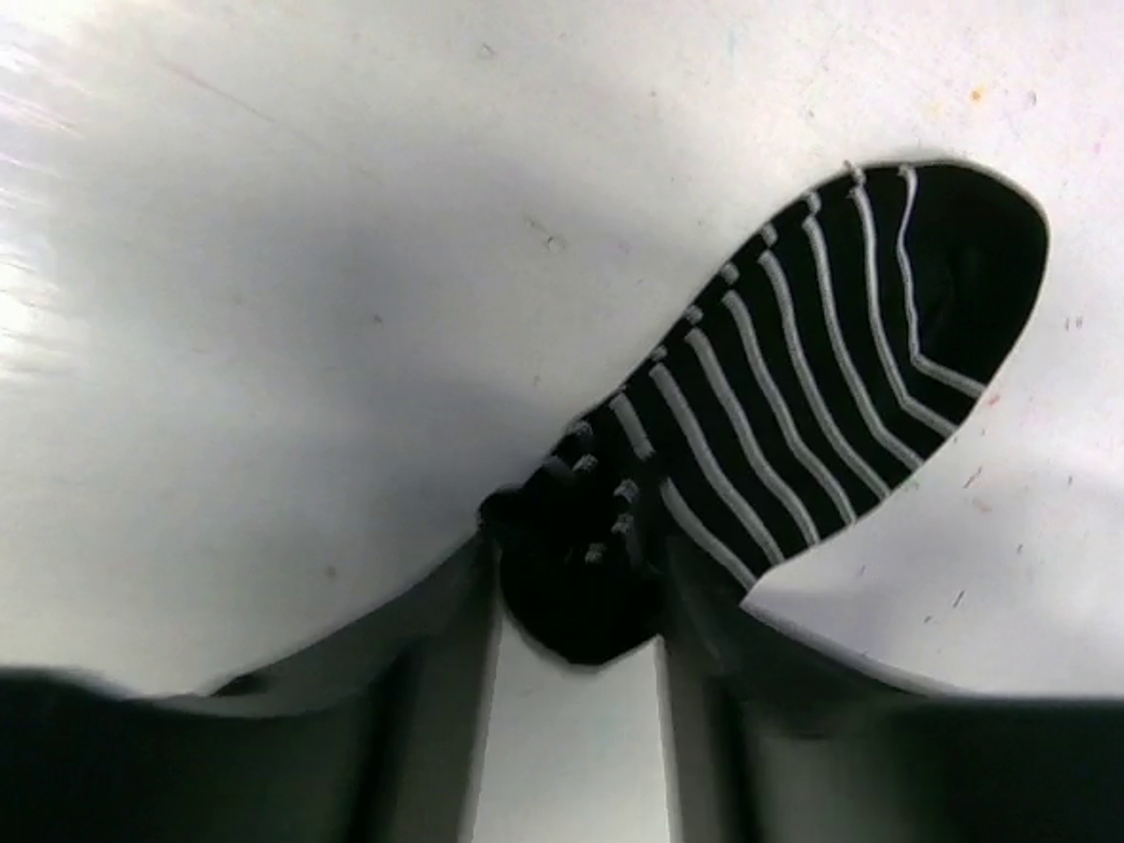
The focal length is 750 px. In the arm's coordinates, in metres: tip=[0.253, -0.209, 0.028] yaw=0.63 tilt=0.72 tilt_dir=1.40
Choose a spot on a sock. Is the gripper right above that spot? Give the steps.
Sock: at (850, 334)
Where the gripper would land: (556, 531)
Error right in the picture ≈ 0.085 m
Error up in the picture ≈ 0.031 m
Picture right, in the arm's axes = (cos(yaw), sin(yaw)) = (cos(0.63), sin(0.63)) = (0.808, 0.589)
Picture up, in the arm's axes = (-sin(yaw), cos(yaw)) = (-0.589, 0.808)
Move = error right · picture right + error up · picture up = 0.085 · (0.808, 0.589) + 0.031 · (-0.589, 0.808) = (0.050, 0.075) m
Goal = tip + move = (0.253, -0.209) + (0.050, 0.075) = (0.303, -0.134) m
Distance to move = √(0.050² + 0.075²) = 0.090 m
Lined up (within 0.02 m)? 0.090 ≥ 0.02, so no
